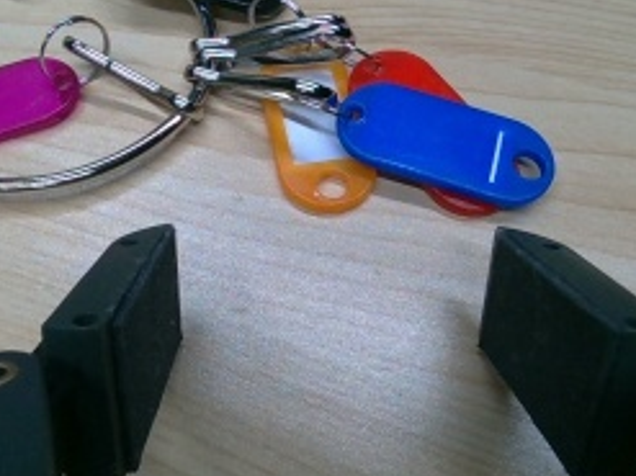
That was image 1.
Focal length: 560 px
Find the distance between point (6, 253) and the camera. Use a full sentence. In this image, the depth of point (6, 253) is roughly 11.3 cm.
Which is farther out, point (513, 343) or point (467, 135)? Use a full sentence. Between point (513, 343) and point (467, 135), the greater distance from the camera belongs to point (467, 135).
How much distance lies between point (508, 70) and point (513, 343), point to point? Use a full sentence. From point (508, 70) to point (513, 343) it is 8.6 cm.
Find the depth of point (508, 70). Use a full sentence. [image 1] The distance from the camera to point (508, 70) is 14.6 cm.
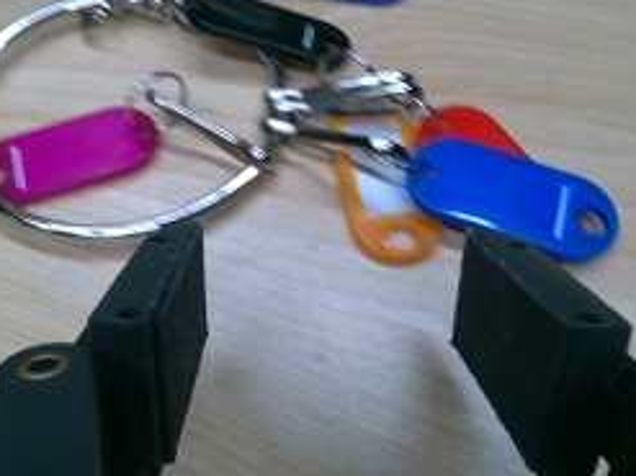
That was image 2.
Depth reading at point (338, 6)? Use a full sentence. Along the camera's viewing axis, point (338, 6) is 17.4 cm out.
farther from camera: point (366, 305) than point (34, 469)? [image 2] yes
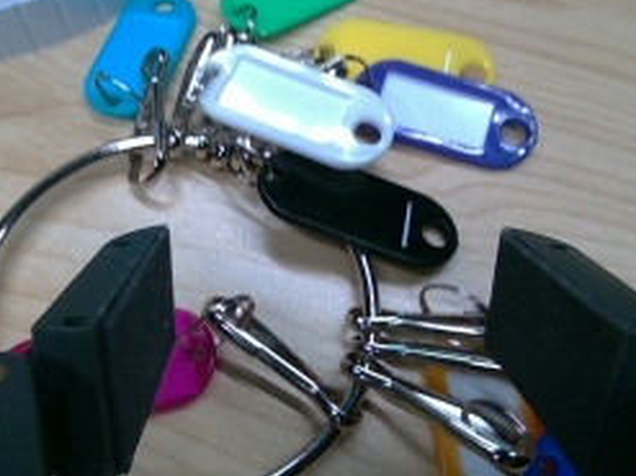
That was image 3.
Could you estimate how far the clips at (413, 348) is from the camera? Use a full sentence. The range from the camera to the clips at (413, 348) is 11.5 cm.
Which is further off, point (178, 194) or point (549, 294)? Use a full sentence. In this photo, of point (178, 194) and point (549, 294), the more distant one is point (178, 194).
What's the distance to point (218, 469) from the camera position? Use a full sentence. From the lens, point (218, 469) is about 10.8 cm away.
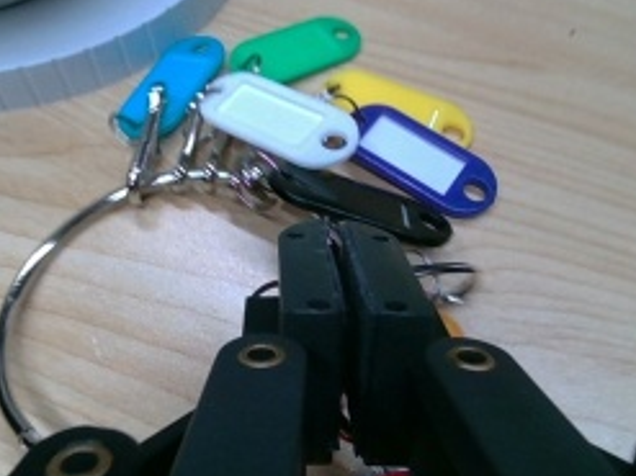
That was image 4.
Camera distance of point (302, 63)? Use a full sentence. The estimated depth of point (302, 63) from the camera is 18.3 cm.
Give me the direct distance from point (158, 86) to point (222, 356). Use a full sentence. A string stretched from point (158, 86) to point (222, 356) would measure 12.0 cm.
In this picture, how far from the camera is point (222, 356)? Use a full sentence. The distance between the lens and point (222, 356) is 7.3 cm.
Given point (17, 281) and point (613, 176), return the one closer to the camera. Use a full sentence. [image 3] The nearer to the camera, of point (17, 281) and point (613, 176), is point (17, 281).
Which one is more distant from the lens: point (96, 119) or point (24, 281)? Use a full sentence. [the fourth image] Of point (96, 119) and point (24, 281), the one with the larger depth is point (96, 119).
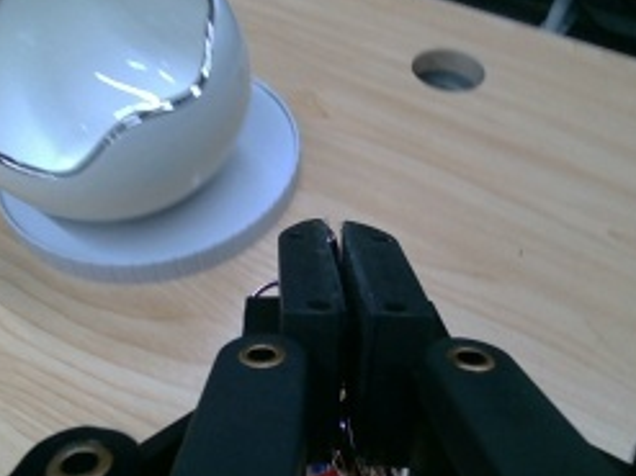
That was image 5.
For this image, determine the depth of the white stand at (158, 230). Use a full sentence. The z-distance from the camera to the white stand at (158, 230) is 27.0 cm.
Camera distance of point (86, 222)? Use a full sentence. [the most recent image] The depth of point (86, 222) is 27.2 cm.
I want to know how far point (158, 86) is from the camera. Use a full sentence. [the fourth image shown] Point (158, 86) lies at roughly 16.9 cm from the camera.
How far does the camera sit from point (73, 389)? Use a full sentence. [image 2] The depth of point (73, 389) is 5.8 cm.
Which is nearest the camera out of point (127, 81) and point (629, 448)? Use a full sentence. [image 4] From the camera's viewpoint, the closer of point (127, 81) and point (629, 448) is point (629, 448).
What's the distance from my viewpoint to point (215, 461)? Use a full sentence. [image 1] The distance between the lens and point (215, 461) is 9.6 cm.
